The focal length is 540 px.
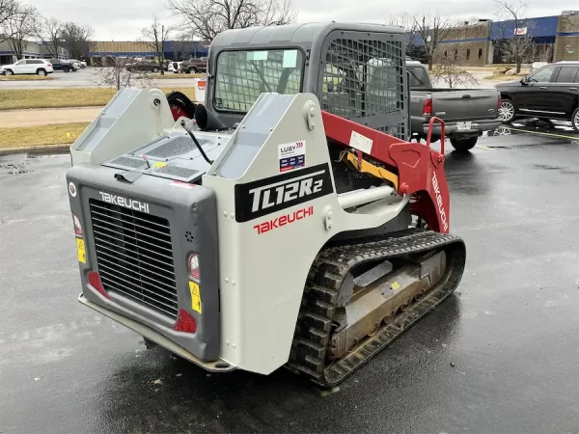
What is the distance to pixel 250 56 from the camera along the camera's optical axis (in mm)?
4285

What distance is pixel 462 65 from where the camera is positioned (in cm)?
5875

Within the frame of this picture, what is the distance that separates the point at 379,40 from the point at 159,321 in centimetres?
265

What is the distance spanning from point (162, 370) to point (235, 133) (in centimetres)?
195

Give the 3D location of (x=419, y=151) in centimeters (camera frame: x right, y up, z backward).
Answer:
(105, 53, -441)

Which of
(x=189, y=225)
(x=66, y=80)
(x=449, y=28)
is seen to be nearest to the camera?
(x=189, y=225)

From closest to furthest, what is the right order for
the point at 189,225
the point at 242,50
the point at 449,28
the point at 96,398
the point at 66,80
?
1. the point at 189,225
2. the point at 96,398
3. the point at 242,50
4. the point at 66,80
5. the point at 449,28

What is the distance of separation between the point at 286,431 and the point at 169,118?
2.45 metres

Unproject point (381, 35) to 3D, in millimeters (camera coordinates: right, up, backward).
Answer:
(715, 1412, -4227)

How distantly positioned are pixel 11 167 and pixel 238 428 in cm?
981

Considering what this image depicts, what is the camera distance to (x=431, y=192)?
4.76 m

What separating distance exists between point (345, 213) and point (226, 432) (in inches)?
61.1

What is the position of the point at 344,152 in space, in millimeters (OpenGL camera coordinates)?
(383, 451, -3824)

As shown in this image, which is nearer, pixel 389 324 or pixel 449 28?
pixel 389 324

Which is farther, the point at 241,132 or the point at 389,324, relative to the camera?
the point at 389,324

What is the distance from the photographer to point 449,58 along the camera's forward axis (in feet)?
93.0

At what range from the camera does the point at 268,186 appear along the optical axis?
293 cm

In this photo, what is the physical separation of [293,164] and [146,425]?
184 centimetres

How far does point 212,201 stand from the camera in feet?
9.35

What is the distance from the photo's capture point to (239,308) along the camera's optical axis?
2.97 meters

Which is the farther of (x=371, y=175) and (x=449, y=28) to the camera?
(x=449, y=28)

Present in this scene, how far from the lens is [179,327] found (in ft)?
10.6

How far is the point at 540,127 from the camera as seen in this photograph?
16.7 meters
